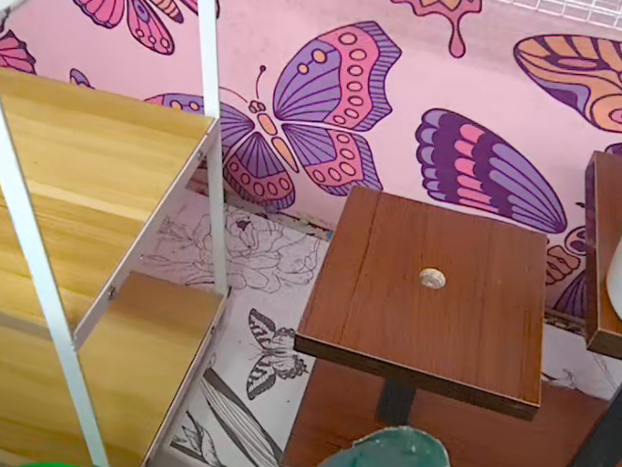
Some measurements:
> Please compute the straight-line distance between pixel <410, 297> and pixel <412, 277>.
a) 3.5 cm
b) 1.9 cm
c) 12.1 cm
d) 6.5 cm
b
> how far away is pixel <216, 445> from pixel <454, 301>
a) 22.7 cm
b) 10.8 cm
c) 2.5 cm
d) 5.2 cm
a
> Between pixel <196, 156> and pixel <315, 426>, what's closest to the camera?
a) pixel <196, 156>
b) pixel <315, 426>
a
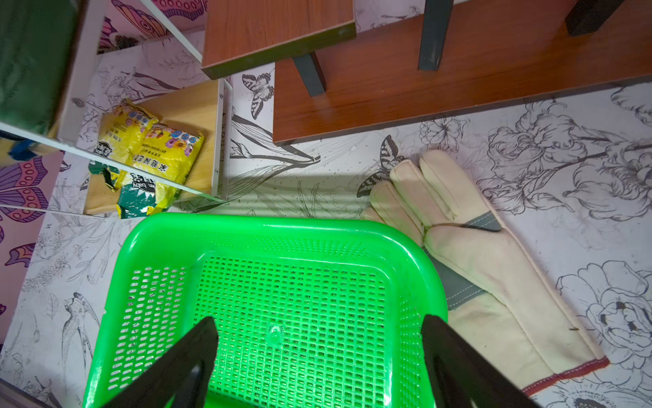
> Please compute the straight-line distance between pixel <71, 177> and pixel <464, 80>.
a) 139.9 cm
b) 78.8 cm
b
> how far away is pixel <228, 311> from pixel <302, 121>
a) 12.7 cm
b) 28.6 cm
c) 19.1 cm
d) 8.5 cm
b
> Between pixel <302, 121> and pixel <139, 389>, what's closest to the camera?
a) pixel <302, 121>
b) pixel <139, 389>
b
